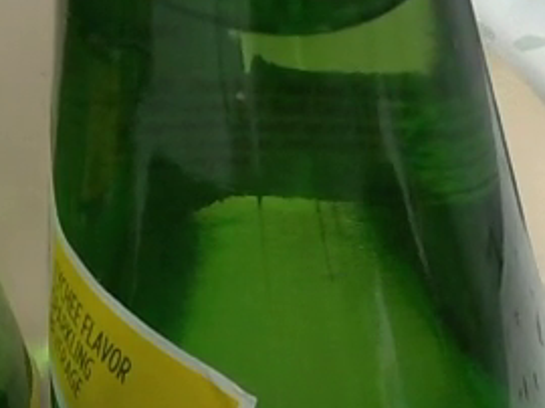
How far back from the lens is the spot at pixel 206,25?
70 mm
Camera-to-spot at pixel 299,108 range?
70 mm
What's the length of the vector from the spot at pixel 455,112 to the spot at pixel 206,25?
25 mm
How far does the spot at pixel 97,398 lie from the point of view of this shot?
79 mm
Let me know whether the spot at pixel 392,257 is farther from the camera than 50 mm.
yes
Along the viewing direction, how far away is the spot at pixel 307,402?
72 mm
